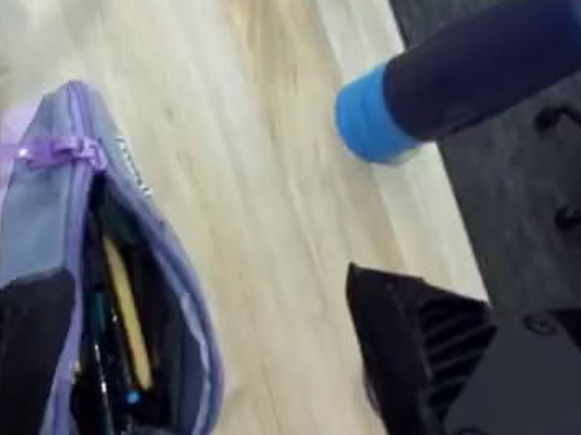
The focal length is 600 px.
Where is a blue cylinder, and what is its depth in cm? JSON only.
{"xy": [488, 61], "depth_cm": 38.6}
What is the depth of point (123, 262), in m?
0.35
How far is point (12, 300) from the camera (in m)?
0.16
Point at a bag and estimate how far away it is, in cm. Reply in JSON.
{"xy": [77, 215], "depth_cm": 28.5}
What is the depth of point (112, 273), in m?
0.35
